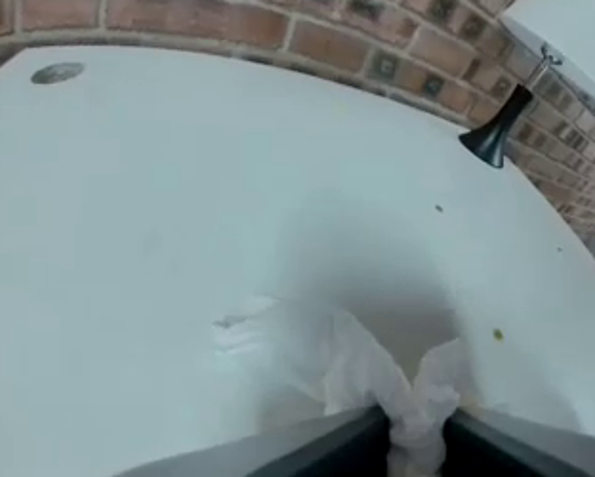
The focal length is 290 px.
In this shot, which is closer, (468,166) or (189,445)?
(189,445)

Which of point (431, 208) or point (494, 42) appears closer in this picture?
point (431, 208)

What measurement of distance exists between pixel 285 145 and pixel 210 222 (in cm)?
11.3

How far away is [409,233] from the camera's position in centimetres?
21.7

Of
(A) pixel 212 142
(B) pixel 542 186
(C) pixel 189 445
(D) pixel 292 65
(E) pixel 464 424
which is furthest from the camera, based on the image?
(B) pixel 542 186

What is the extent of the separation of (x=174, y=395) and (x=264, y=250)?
89 millimetres

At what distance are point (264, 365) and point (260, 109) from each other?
0.249 m

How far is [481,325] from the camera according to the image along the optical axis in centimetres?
16.6

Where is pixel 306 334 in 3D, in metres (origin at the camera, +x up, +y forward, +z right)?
(-0.046, 0.137, 0.003)

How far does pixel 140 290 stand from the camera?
0.143 meters

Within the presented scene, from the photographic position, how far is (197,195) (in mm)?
195

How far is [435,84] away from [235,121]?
380 millimetres

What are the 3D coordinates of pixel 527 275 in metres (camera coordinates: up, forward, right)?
(-0.035, 0.219, 0.221)

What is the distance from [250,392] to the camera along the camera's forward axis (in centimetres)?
12.0

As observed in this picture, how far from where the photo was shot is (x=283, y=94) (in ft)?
1.106

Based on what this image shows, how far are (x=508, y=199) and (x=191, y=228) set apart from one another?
0.384m

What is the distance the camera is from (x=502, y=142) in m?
0.395

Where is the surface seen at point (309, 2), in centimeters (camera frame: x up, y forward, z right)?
(31.3, 34.2, -0.6)

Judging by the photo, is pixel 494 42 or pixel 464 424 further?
pixel 494 42

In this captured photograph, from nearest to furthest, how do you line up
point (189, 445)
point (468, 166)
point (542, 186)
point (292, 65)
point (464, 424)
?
point (464, 424)
point (189, 445)
point (468, 166)
point (292, 65)
point (542, 186)

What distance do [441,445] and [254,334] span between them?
98 mm

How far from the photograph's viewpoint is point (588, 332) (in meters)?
0.181

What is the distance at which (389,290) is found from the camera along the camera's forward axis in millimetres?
173
